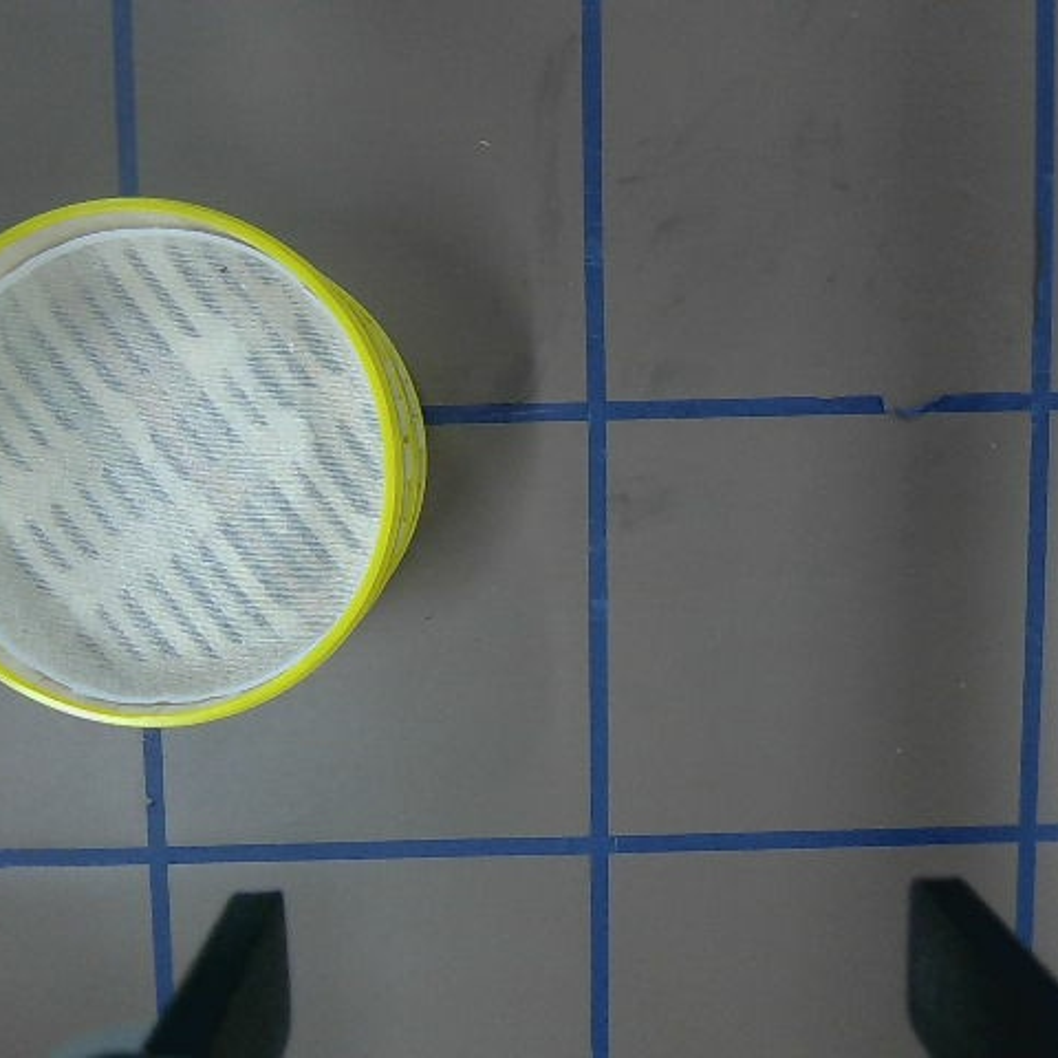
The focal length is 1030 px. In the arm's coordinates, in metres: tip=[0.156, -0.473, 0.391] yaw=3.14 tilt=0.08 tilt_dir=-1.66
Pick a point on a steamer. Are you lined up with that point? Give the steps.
Steamer: at (146, 463)
Spot straight below the gripper: (534, 611)
Offset right in the picture: about -0.175 m
Offset up in the picture: about 0.082 m
Picture right, in the arm's axes = (cos(yaw), sin(yaw)) = (cos(3.14), sin(3.14)) = (-1.000, 0.002)
Picture up, in the arm's axes = (-sin(yaw), cos(yaw)) = (-0.002, -1.000)
Move = offset right * picture right + offset up * picture up = -0.175 * (-1.000, 0.002) + 0.082 * (-0.002, -1.000) = (0.175, -0.082) m
Target = tip + move = (0.156, -0.473) + (0.175, -0.082) = (0.331, -0.555) m
Length of the move = sqrt(0.175^2 + (-0.082)^2) = 0.193 m
Lined up (within 0.02 m)? 0.193 >= 0.02, so no
